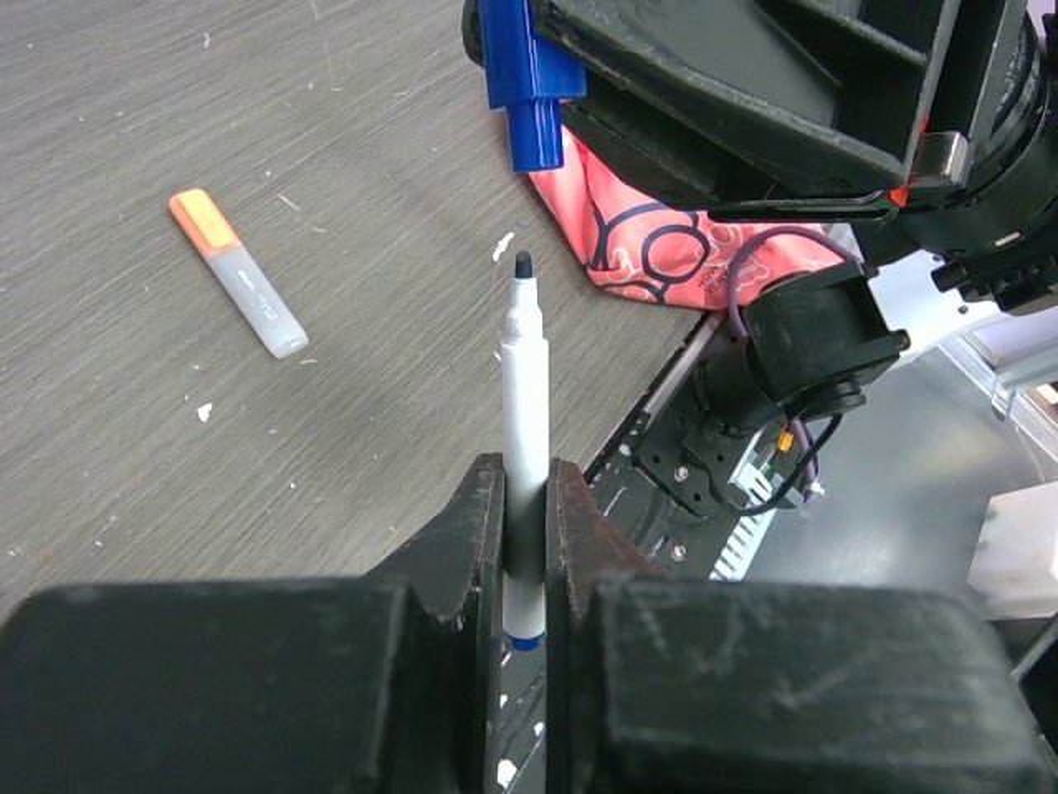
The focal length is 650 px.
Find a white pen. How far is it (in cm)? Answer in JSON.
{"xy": [523, 359], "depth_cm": 12.1}
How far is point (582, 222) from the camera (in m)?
0.489
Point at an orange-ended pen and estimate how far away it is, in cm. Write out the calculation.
Location: (192, 207)
Edge pixels: (182, 194), (294, 352)
Span in the image = √((294 - 182)² + (352 - 194)²) = 194 px
Real span ≈ 11.5 cm
Depth = focal length × real span / span in the image = 650 × 11.5 / 194 = 38.5 cm
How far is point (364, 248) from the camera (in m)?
0.434
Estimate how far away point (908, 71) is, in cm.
12.3
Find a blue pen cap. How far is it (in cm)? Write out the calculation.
Location: (531, 75)
Edge pixels: (489, 88), (585, 77)
Span in the image = √((585 - 489)² + (88 - 77)²) = 97 px
Real span ≈ 1.6 cm
Depth = focal length × real span / span in the image = 650 × 1.6 / 97 = 10.7 cm
